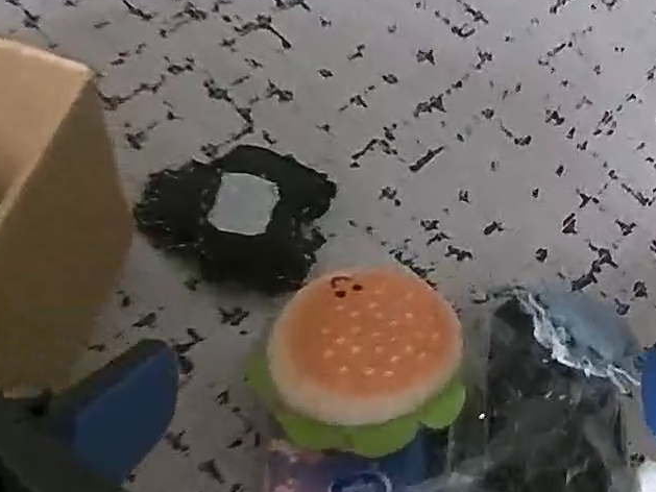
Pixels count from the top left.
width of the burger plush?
60 mm.

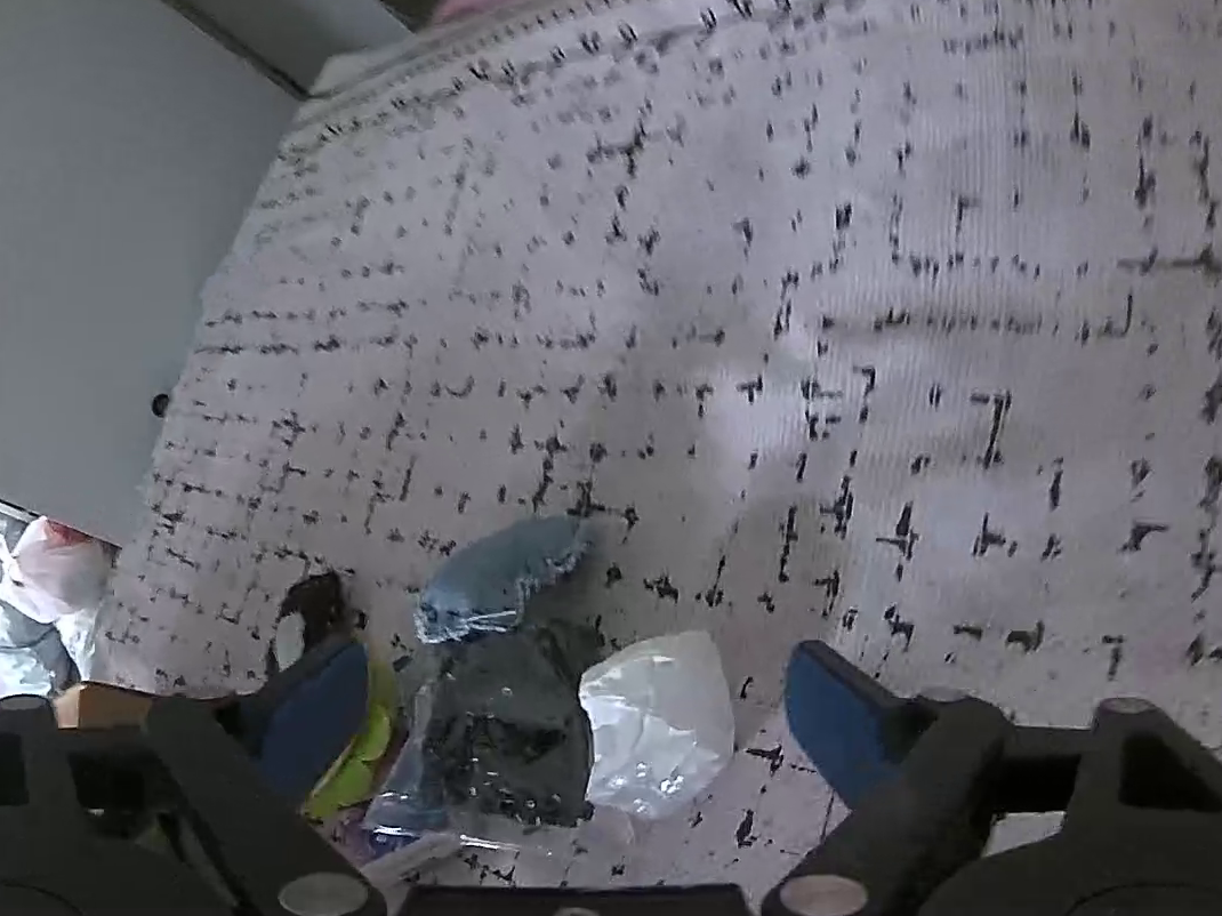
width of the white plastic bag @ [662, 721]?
37 mm.

